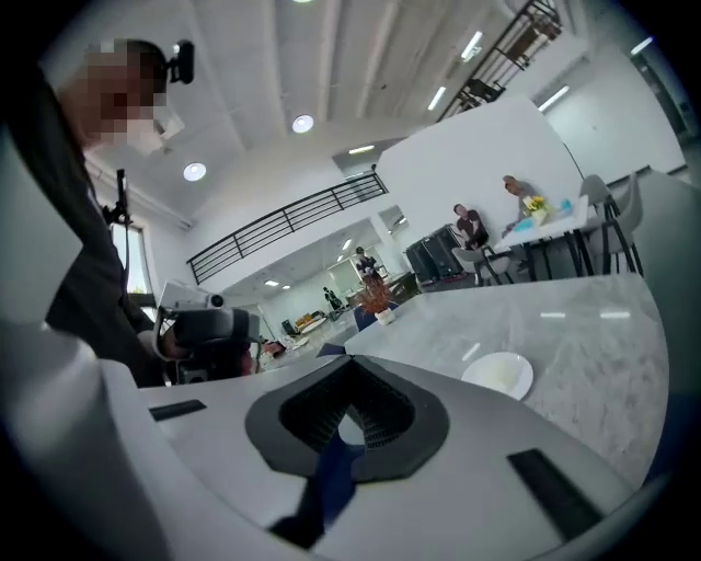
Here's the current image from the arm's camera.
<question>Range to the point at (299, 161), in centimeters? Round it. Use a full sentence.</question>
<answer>The range from the camera to the point at (299, 161) is 459 cm.</answer>
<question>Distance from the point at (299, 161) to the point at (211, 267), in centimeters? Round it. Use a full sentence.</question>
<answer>distance from the point at (211, 267) to the point at (299, 161) is roughly 416 cm</answer>
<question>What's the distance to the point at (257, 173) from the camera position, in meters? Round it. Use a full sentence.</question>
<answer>The camera is separated from the point at (257, 173) by 4.33 m.</answer>
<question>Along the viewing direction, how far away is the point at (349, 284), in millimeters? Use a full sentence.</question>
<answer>Relative to the camera, the point at (349, 284) sits at a depth of 7863 mm.</answer>
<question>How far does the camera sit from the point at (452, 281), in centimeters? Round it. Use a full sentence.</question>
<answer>From the viewpoint of this photo, the point at (452, 281) is 321 cm away.</answer>
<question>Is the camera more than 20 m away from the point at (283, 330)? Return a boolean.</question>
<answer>false</answer>
